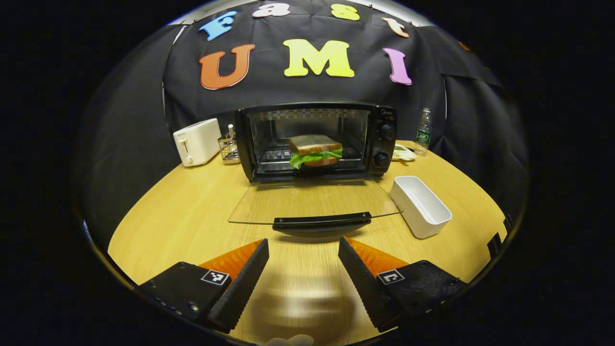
### Please tell me the depth of point [293, 231] as seen from the camera.
It's roughly 18.3 cm from the lens.

### How far would I have to move to get from point [230, 158] to point [241, 78] in a straight line?
roughly 43.7 cm

### camera to point [230, 158] distance pls
43.2 cm.

### nearer the camera? point [241, 78] or point [244, 167]
Point [244, 167] is nearer the lens.

### what depth is point [244, 176] at
I'd estimate 37.1 cm.

### Judging by depth only, is point [370, 267] nearer to the viewer than point [418, 92]?
yes

